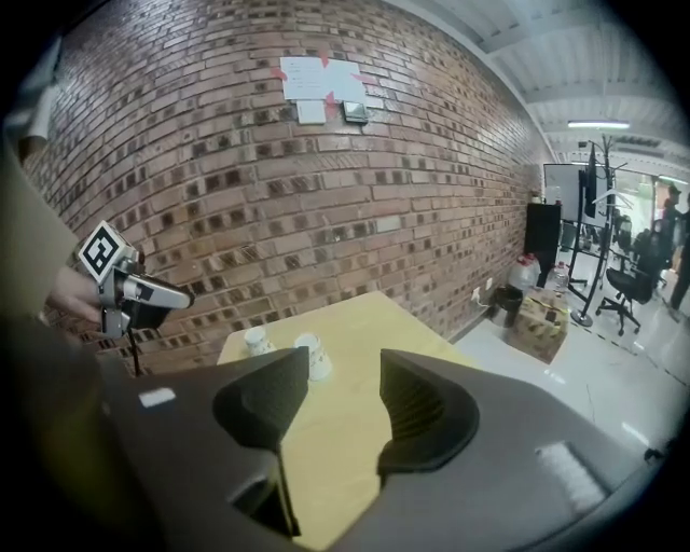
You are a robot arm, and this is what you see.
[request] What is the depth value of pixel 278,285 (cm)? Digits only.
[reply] 53.1
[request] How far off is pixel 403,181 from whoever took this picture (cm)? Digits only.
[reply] 59.1
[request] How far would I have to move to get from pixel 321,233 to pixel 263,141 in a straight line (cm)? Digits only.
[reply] 34.9
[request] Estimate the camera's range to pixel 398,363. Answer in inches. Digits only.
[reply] 3.6
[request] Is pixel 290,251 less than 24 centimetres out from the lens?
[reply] no
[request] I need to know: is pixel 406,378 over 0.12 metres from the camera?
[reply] no
